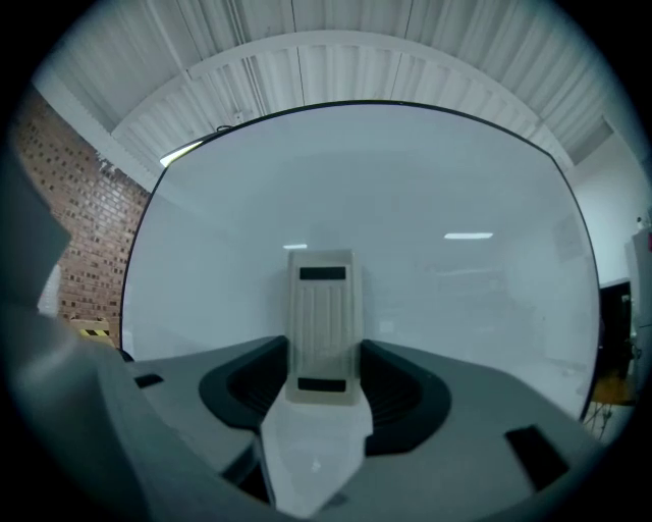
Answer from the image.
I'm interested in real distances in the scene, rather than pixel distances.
The Euclidean distance from the point at (363, 383) to the point at (269, 350) measures 6.5 cm.
In camera coordinates, the point at (363, 383) has a depth of 8.3 cm.
The straight-line distance between the point at (328, 318) and the point at (282, 353) is 3.7 cm.
Between the point at (302, 335) and the point at (265, 374), the distance is 3.2 cm.
The distance from the camera to the point at (282, 353) is 8.5 cm.
